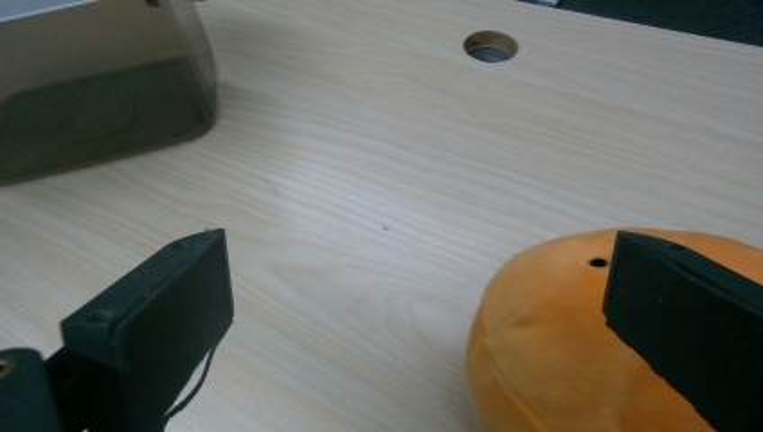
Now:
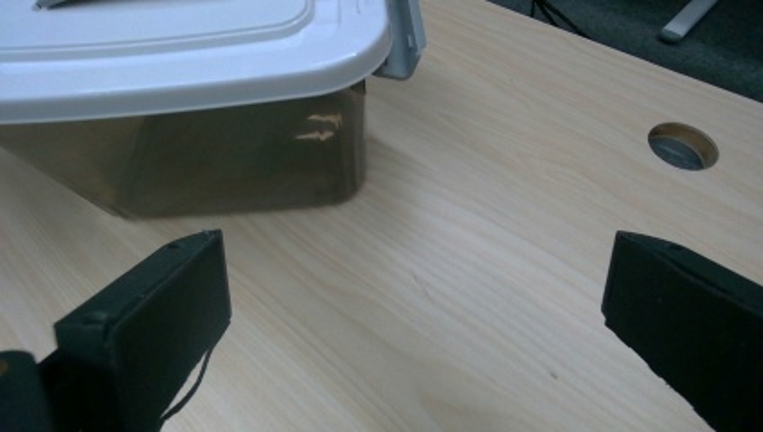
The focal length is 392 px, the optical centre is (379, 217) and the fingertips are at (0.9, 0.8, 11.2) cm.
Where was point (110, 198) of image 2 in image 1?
out of view
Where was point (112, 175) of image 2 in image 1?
out of view
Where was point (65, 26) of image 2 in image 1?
out of view
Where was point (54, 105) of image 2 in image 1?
out of view
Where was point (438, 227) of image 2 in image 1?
[285, 140]
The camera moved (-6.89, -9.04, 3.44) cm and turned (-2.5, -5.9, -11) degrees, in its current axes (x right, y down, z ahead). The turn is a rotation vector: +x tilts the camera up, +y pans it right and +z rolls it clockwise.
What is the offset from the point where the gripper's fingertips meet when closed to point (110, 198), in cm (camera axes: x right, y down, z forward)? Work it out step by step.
Match in image 1: out of view, so can't triangulate
Estimated depth ≈ 26.5 cm
Right of the camera ≈ -18.4 cm
Down from the camera ≈ -1.3 cm
From the fingertips = (right, down, depth) - fingertips = (-18.4, -1.3, 26.5) - (0.9, 0.8, 11.2) = (-19.3, -2.1, 15.3) cm
If I closed now, would that point be between the fingertips? no
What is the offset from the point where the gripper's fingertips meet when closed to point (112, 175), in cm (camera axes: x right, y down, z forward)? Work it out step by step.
Match in image 1: out of view, so can't triangulate
Estimated depth ≈ 24.0 cm
Right of the camera ≈ -16.6 cm
Down from the camera ≈ -2.6 cm
From the fingertips = (right, down, depth) - fingertips = (-16.6, -2.6, 24.0) - (0.9, 0.8, 11.2) = (-17.5, -3.4, 12.8) cm
If I closed now, would that point be between the fingertips? no
